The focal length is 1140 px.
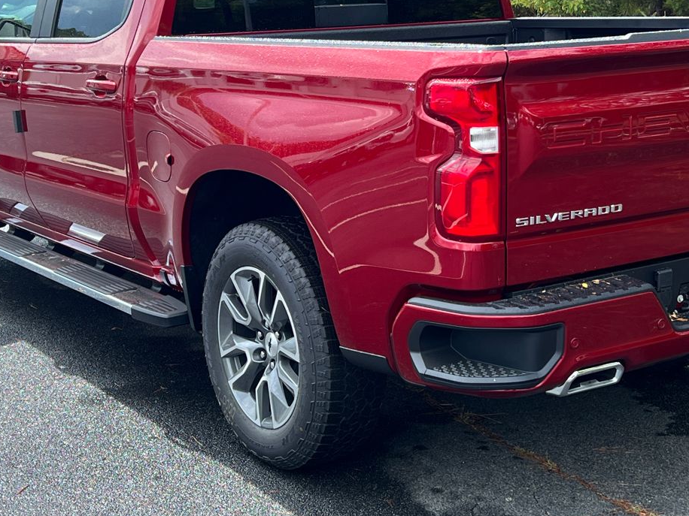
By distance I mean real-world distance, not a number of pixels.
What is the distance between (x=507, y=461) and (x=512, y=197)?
134 centimetres

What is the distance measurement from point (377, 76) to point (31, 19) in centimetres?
276

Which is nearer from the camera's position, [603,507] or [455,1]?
[603,507]

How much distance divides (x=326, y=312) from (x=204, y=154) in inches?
31.5

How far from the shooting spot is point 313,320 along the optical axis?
3702 millimetres

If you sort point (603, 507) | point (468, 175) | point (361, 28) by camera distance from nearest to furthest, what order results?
1. point (468, 175)
2. point (603, 507)
3. point (361, 28)

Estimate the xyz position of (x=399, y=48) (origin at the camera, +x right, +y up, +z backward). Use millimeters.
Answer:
(160, 607, -3264)

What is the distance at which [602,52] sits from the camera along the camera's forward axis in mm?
3144

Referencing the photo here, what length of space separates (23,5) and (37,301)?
1.66m

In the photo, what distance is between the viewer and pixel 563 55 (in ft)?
10.1

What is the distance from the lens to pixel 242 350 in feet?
13.5

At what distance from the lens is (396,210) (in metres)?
3.31

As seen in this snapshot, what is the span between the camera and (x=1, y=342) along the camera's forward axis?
5579 mm

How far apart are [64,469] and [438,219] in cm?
178

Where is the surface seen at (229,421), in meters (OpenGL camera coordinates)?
(-0.42, -0.60, -4.22)

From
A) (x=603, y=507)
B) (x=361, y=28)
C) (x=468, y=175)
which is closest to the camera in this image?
(x=468, y=175)

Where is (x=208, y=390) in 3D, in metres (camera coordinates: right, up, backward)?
(-0.58, -0.57, -4.94)

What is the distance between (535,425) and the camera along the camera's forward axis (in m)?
4.45

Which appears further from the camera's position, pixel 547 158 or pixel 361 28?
pixel 361 28

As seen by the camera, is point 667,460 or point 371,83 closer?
point 371,83

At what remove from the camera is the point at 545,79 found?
10.2ft

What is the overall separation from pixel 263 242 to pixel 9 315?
2.63m

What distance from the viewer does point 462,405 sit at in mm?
4696
